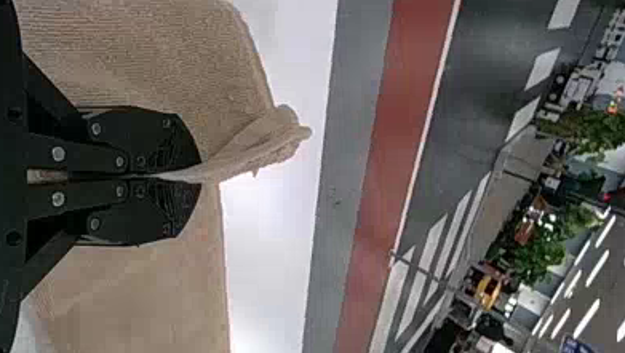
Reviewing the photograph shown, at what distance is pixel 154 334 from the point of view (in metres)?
0.365

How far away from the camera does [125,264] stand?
1.011 ft

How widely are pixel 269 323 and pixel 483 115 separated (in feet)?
14.517

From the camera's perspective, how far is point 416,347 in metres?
7.147

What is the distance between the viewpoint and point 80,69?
233 mm

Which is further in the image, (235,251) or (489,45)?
(489,45)

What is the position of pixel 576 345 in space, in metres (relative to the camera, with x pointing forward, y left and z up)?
(2.627, -2.041, -1.312)

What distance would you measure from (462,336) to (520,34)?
7.277 metres

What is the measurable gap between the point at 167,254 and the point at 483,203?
6969mm

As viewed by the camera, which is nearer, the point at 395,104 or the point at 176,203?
the point at 176,203

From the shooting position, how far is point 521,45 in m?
4.338

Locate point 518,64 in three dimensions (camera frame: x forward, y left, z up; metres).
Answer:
(4.624, -2.801, 1.521)

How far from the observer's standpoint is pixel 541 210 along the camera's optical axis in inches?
461.40

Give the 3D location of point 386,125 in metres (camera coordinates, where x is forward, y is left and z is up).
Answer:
(2.457, -0.524, 0.364)

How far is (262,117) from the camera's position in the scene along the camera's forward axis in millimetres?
346

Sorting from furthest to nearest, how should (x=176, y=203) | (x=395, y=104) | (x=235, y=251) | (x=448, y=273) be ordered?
1. (x=448, y=273)
2. (x=395, y=104)
3. (x=235, y=251)
4. (x=176, y=203)

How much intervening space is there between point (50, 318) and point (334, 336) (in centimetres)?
336.5

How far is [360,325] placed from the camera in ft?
12.478

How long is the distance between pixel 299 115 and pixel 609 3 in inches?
498.29

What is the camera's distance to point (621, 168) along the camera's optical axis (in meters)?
10.705

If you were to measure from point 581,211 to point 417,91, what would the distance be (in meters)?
11.705

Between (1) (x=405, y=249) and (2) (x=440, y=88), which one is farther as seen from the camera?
(1) (x=405, y=249)

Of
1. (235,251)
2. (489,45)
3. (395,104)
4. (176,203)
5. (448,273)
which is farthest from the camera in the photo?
(448,273)
